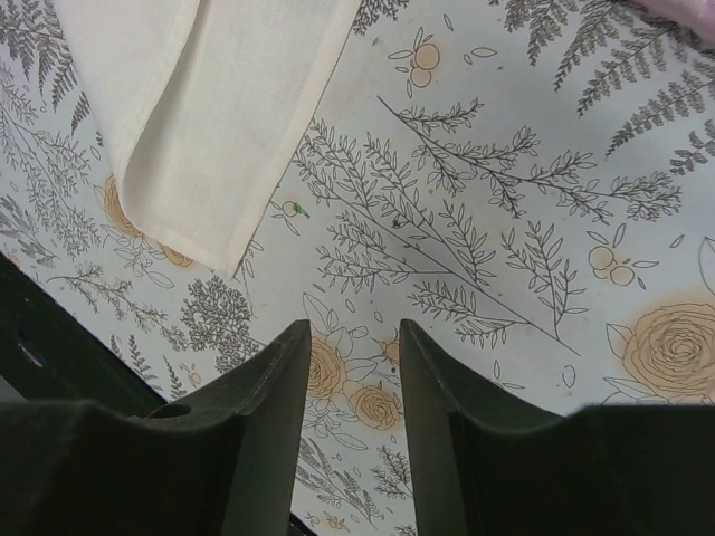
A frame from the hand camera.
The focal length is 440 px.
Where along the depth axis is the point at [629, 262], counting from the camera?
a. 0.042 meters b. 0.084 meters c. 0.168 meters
c
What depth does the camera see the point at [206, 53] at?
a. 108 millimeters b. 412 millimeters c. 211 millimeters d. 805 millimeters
c
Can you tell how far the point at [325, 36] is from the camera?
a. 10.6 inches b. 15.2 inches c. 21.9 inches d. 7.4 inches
d
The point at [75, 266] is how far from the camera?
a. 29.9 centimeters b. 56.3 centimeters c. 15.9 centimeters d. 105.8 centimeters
a
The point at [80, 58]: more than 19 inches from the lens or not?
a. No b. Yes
a
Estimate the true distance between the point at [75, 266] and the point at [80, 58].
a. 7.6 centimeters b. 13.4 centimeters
b
